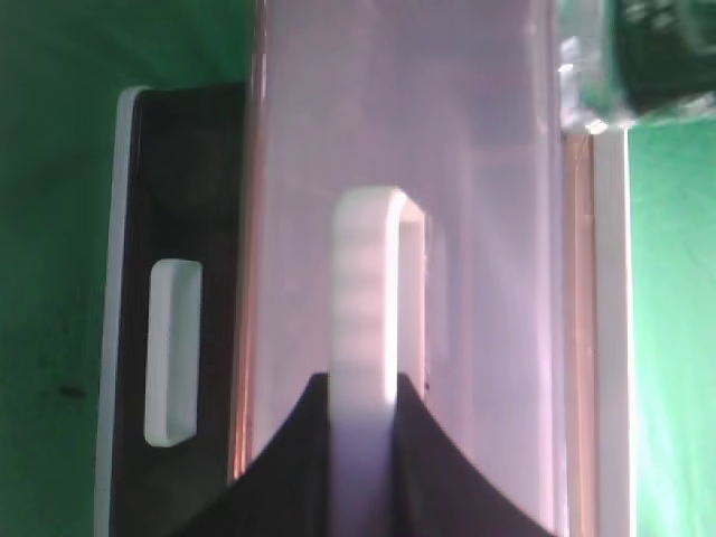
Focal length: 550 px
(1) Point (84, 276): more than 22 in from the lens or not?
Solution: No
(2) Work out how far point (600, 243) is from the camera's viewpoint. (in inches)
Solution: ~10.3 in
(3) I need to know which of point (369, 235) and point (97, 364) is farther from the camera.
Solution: Point (97, 364)
